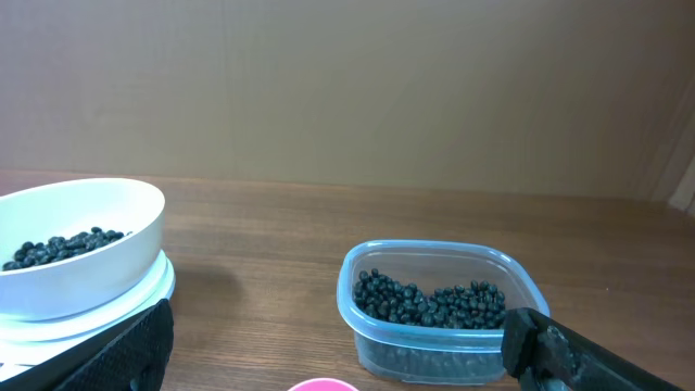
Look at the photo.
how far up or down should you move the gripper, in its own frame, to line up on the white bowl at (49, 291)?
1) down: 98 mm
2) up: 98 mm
1

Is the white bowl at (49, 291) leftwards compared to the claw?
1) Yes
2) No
1

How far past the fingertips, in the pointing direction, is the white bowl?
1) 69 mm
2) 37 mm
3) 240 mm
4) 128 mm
4

